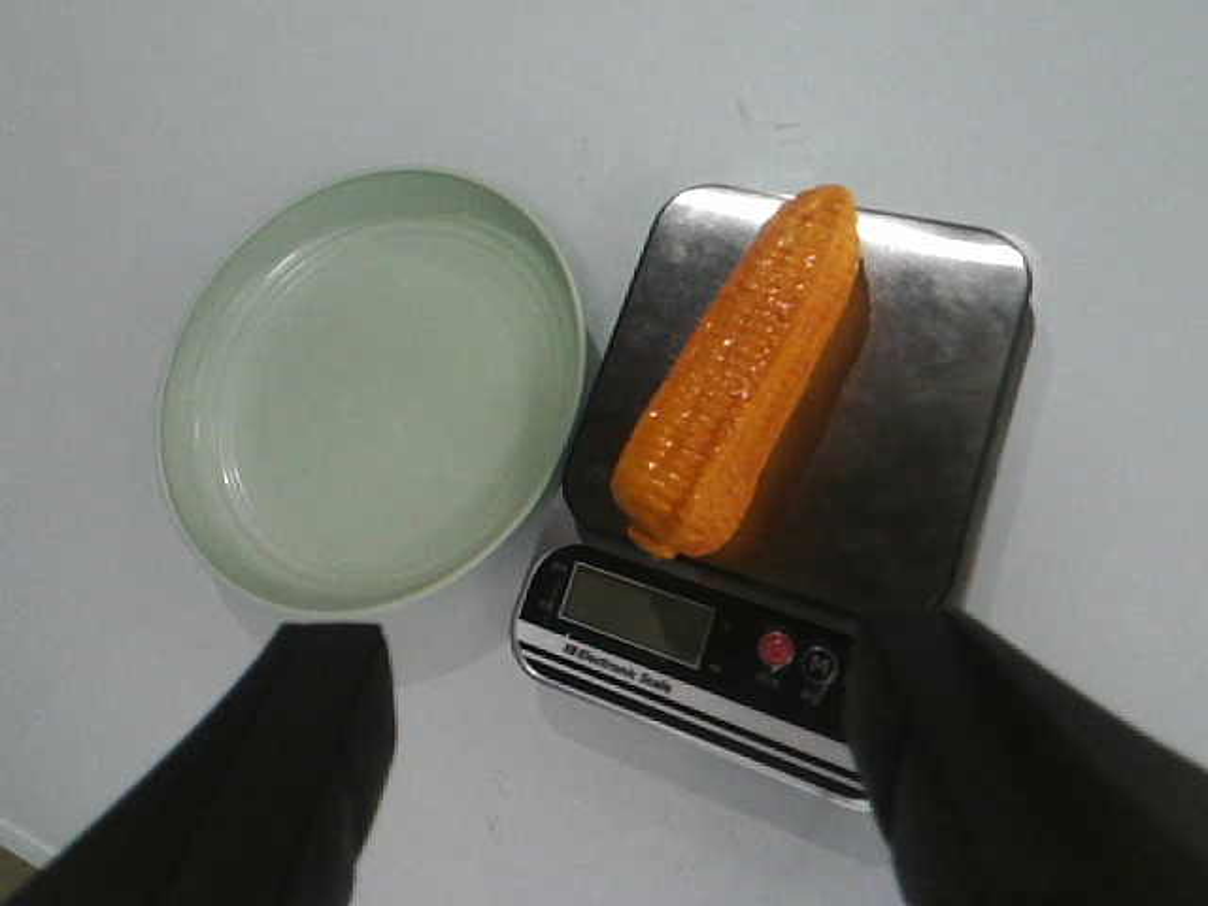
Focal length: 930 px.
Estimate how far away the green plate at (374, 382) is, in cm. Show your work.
Real span ≈ 19.6 cm
Edge pixels: (205, 560), (538, 226)
Apparent span = sqrt((538 - 205)^2 + (560 - 226)^2) = 472 px
Depth = focal length * real span / apparent span = 930 * 19.6 / 472 = 38.6 cm
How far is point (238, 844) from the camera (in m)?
0.076
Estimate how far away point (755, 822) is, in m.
0.327
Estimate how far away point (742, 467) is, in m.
0.293
